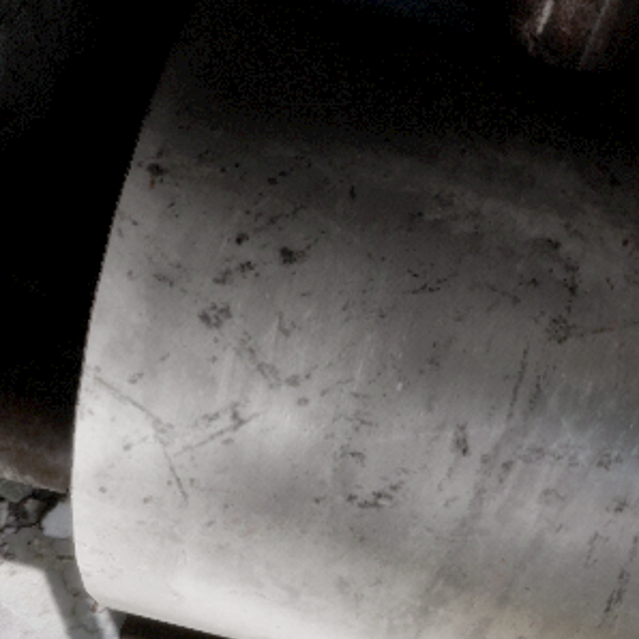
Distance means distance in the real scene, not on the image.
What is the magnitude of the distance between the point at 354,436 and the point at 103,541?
114cm

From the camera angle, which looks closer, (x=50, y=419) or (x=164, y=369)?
(x=164, y=369)

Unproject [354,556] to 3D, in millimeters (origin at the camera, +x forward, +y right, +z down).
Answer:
(2516, 135, 893)

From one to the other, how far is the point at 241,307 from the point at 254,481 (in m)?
0.63

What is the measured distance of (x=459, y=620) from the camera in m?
2.60

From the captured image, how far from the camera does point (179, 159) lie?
2427 millimetres

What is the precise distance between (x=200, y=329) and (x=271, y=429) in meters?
0.43

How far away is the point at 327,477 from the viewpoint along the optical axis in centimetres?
241

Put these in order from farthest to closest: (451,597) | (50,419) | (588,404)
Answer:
(50,419) → (451,597) → (588,404)

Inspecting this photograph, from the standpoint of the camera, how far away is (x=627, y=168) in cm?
249

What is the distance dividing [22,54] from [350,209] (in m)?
5.63

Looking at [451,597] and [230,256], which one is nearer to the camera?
[230,256]

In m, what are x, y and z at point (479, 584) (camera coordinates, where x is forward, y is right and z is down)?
(2.49, 0.60, 0.99)

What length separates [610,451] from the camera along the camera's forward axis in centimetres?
230

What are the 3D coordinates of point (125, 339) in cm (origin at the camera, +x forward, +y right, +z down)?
(239, -66, 8)

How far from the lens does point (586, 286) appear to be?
7.67 ft

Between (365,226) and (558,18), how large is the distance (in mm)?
1170

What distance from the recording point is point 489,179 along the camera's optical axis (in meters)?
2.44

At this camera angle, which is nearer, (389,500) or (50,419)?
(389,500)

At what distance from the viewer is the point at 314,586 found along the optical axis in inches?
104

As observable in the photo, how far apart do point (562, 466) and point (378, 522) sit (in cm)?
68

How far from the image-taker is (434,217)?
239cm

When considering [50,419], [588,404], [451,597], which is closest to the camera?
[588,404]
